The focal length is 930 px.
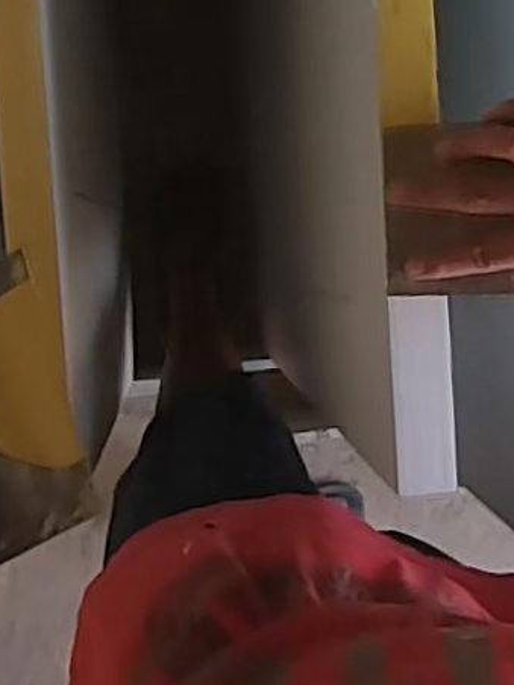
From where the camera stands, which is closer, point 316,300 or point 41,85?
point 41,85

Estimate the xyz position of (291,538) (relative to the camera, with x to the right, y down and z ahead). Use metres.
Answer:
(0.021, 0.122, 0.588)

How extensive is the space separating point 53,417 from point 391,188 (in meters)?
0.27

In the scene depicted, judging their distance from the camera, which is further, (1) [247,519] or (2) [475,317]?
(2) [475,317]

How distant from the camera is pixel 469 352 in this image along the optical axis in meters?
0.74

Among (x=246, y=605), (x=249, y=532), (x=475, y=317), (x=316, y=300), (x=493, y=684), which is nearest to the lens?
(x=493, y=684)

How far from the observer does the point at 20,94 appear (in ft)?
2.06

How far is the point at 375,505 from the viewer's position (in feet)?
4.84

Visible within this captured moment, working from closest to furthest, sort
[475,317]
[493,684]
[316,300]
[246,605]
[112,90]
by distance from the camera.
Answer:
[493,684], [246,605], [475,317], [316,300], [112,90]

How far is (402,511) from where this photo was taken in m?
1.49

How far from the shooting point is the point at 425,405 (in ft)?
1.83

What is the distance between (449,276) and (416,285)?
2.1 centimetres

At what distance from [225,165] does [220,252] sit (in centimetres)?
13.3

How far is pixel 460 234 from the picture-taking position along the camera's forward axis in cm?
53.2

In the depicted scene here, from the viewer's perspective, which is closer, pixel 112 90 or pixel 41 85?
pixel 41 85

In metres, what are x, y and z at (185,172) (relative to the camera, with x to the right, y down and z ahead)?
(-0.108, -0.258, 1.393)

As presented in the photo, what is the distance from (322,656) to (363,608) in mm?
58

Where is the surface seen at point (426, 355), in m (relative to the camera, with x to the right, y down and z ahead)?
(0.100, 0.007, 0.555)

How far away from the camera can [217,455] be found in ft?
2.38

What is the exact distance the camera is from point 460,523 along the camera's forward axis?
1490 millimetres

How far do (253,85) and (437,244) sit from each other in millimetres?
874

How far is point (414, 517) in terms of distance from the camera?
58.01 inches

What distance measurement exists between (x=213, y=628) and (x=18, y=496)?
0.649ft
